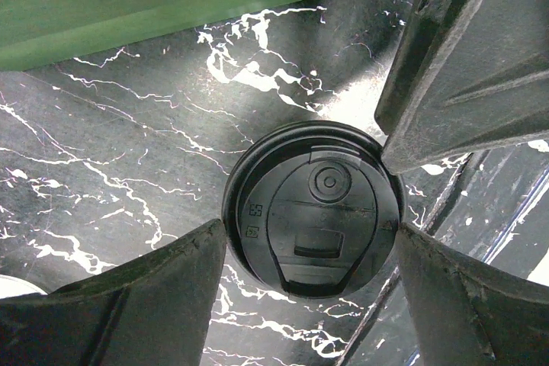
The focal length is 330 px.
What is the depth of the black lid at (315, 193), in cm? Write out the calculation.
Actual span ≈ 7.9 cm
Edge pixels: (285, 292), (338, 123)
Apparent span = √((338 − 285)² + (292 − 123)²) = 177 px
Distance = focal length × actual span ÷ apparent span = 330 × 7.9 ÷ 177 = 14.7 cm
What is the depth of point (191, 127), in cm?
24.0
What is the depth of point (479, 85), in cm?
11.1
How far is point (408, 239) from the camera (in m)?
0.13
